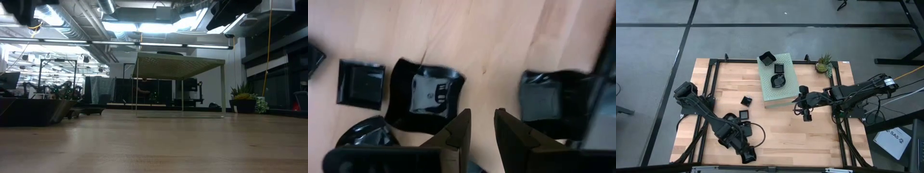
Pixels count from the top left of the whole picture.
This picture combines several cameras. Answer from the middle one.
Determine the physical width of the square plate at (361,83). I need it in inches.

2.3 inches

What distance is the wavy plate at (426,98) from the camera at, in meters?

0.217 meters

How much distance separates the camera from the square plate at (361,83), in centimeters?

21.5 centimeters

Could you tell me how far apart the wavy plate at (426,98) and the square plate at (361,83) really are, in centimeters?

9.2 centimeters

